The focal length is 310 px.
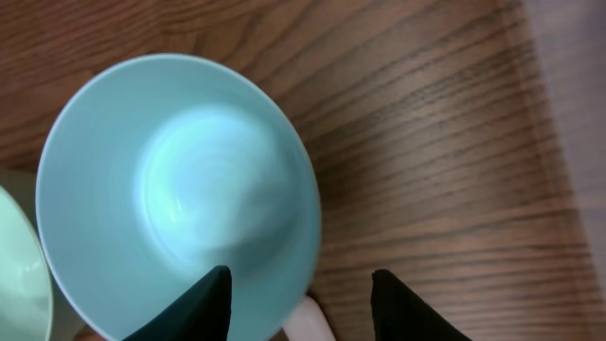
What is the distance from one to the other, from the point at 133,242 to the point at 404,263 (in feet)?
0.45

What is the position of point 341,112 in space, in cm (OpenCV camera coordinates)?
(1.8, -2.8, 14.8)

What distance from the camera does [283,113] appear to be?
0.15 m

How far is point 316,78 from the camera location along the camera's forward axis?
149 mm

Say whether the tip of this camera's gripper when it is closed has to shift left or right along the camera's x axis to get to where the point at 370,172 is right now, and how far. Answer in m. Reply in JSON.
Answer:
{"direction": "right", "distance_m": 0.033}

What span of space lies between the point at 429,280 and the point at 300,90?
111mm

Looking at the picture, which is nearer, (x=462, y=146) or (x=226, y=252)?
(x=462, y=146)

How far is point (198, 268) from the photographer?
0.17 m

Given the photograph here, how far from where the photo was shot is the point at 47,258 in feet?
0.41

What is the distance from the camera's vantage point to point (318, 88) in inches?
5.88

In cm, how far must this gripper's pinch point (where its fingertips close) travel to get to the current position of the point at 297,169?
6.5

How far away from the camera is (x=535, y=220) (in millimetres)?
136

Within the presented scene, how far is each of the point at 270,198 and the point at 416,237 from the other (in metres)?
0.07

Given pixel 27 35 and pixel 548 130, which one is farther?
pixel 27 35

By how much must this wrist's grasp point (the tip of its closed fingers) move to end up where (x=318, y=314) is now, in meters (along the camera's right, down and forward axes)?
(0.009, 0.039, 0.061)

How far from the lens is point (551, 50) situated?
13.0cm

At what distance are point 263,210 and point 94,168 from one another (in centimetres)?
8.1

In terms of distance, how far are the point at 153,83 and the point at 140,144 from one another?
4.1cm

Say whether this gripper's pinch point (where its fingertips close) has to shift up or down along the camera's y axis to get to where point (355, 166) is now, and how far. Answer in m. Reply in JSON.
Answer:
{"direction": "up", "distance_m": 0.036}

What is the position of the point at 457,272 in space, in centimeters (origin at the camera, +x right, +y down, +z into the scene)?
(7.2, 4.7, 14.3)

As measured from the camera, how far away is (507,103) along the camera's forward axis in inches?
5.30

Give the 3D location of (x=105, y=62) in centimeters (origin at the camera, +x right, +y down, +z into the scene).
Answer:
(-11.0, -6.1, 17.0)

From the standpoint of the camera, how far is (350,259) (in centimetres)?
15.2

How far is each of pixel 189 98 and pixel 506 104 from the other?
147 mm
